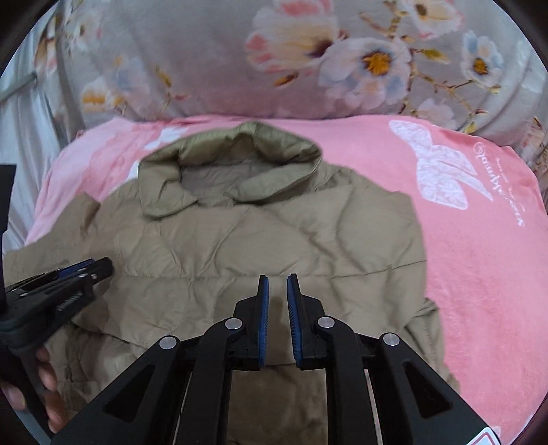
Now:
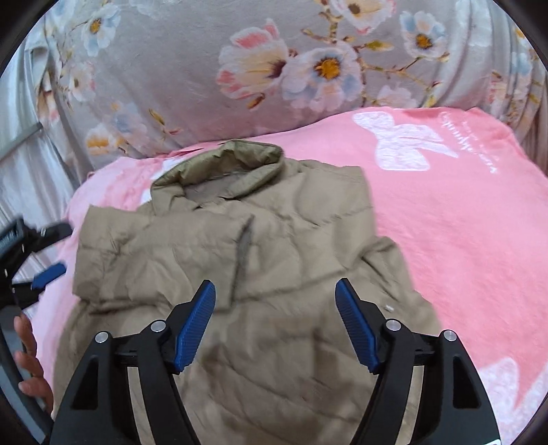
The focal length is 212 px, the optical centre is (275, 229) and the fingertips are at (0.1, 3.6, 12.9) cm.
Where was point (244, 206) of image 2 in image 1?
[264, 218]
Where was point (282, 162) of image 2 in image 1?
[317, 166]
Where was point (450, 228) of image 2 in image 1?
[482, 288]
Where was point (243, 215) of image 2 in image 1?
[265, 233]
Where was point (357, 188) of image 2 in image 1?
[412, 229]
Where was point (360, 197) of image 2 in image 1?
[415, 243]
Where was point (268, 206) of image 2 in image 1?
[298, 227]
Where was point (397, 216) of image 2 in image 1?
[438, 265]
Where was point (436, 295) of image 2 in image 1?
[460, 366]
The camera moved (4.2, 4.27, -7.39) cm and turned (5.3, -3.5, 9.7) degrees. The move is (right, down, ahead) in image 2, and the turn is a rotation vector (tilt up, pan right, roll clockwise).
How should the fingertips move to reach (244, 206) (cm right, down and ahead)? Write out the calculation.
Same point in image 1: (264, 218)
Lens distortion: small
Corrected for the turn = (264, 218) rotated by (-5.3, 3.5, -9.7) degrees = (277, 238)
Shift in x = 277 − 244 = 33 px
Pixels from centre = 277 − 275 = 2 px
Depth = (focal length × move right − pixels from centre × move ahead) / shift = (212 × 4.2 − 2 × (-7.39)) / 33 = (890.4 − (-14.78)) / 33 = 905.18 / 33 = 27.4 cm
Right of the camera = (x − centre x) × depth / focal length = (244 − 275) × 27.4 / 212 = -4.0 cm
Down from the camera = (y − centre y) × depth / focal length = (206 − 229) × 27.4 / 212 = -3.0 cm
Offset = (right, down, depth) − fingertips = (-4.0, -3.0, 27.4) − (0.1, 3.6, 12.9) = (-4.1, -6.6, 14.5) cm
Between the fingers? no
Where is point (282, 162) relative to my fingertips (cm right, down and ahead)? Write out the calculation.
Same point in image 1: (317, 166)
Lens distortion: small
Corrected for the turn = (317, 166) rotated by (-5.3, 3.5, -9.7) degrees = (320, 179)
Shift in x = 320 − 282 = 38 px
Pixels from centre = 320 − 275 = 45 px
Depth = (focal length × move right − pixels from centre × move ahead) / shift = (212 × 4.2 − 45 × (-7.39)) / 38 = (890.4 − (-332.55)) / 38 = 1222.95 / 38 = 32.2 cm
Right of the camera ≈ 1.2 cm
Down from the camera ≈ -10.6 cm
Offset = (right, down, depth) − fingertips = (1.2, -10.6, 32.2) − (0.1, 3.6, 12.9) = (1.1, -14.2, 19.3) cm
Between the fingers? no
